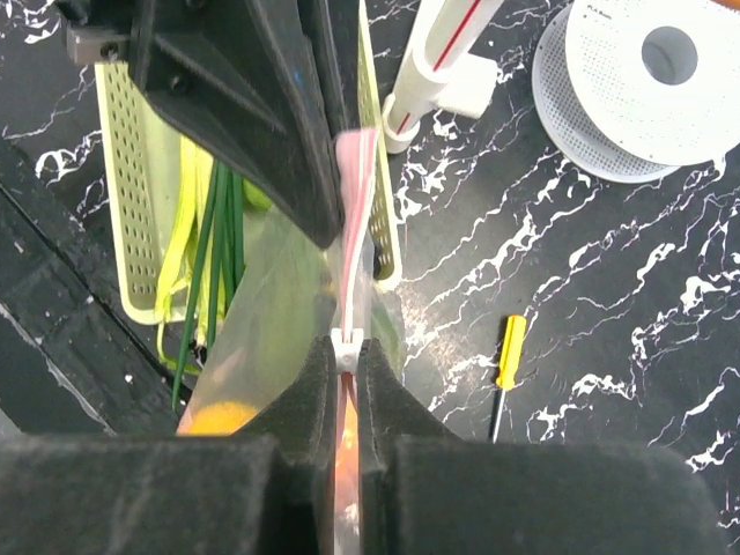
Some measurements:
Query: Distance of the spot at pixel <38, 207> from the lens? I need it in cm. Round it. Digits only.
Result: 43
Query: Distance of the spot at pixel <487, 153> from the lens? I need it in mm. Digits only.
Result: 492
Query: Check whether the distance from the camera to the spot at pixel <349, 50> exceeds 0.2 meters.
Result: no
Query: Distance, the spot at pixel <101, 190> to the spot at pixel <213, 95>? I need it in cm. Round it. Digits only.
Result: 34
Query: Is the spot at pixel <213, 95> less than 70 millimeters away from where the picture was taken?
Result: no
